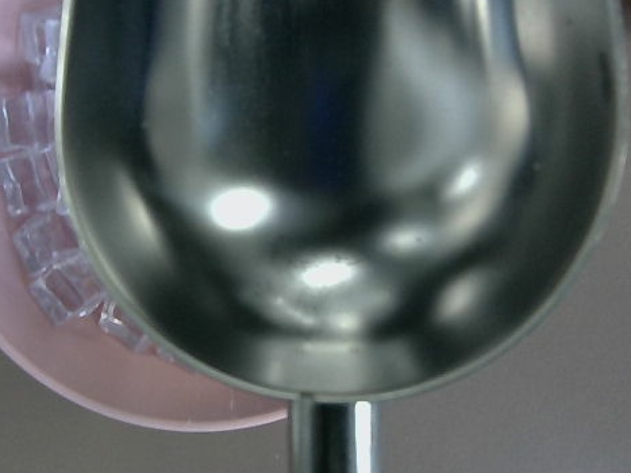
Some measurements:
How far off is point (247, 277) from point (18, 26)?
[a] 173 mm
[b] 317 mm
[c] 94 mm
[d] 581 mm
[a]

How far off is point (415, 169) from point (337, 164) in mm?
15 mm

How far off is point (606, 235) from point (299, 179)?
[a] 246 mm
[b] 172 mm
[c] 353 mm
[a]

distance camera point (247, 277)
[a] 63 mm
[b] 227 mm
[c] 119 mm
[c]

Is point (606, 235) or point (415, 169) the nearer one?
[a] point (415, 169)
[b] point (606, 235)
[a]

